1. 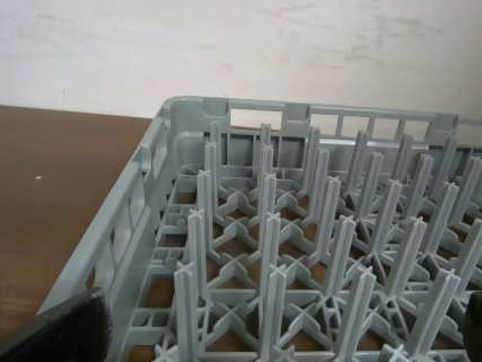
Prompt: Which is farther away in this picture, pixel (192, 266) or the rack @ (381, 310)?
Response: the rack @ (381, 310)

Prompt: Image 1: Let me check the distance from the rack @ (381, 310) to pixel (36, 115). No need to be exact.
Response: 59 cm

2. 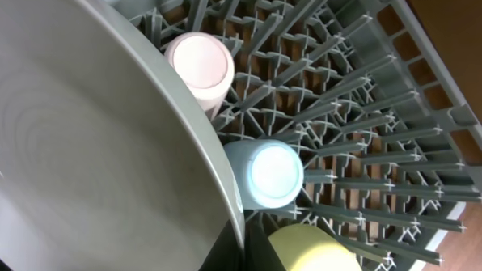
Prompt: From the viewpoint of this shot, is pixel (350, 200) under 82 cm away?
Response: yes

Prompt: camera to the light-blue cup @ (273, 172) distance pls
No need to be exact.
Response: 22 cm

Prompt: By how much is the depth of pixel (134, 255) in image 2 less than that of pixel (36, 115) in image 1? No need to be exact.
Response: 49 cm

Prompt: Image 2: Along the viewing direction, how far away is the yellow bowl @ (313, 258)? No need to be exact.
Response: 24 cm

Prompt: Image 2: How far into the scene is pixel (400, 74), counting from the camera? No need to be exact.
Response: 37 cm

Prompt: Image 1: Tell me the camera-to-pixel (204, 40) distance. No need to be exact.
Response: 57 cm

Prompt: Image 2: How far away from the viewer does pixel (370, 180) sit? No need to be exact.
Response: 31 cm

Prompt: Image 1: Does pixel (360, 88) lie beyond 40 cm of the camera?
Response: yes

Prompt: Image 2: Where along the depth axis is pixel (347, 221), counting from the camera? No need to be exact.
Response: 28 cm

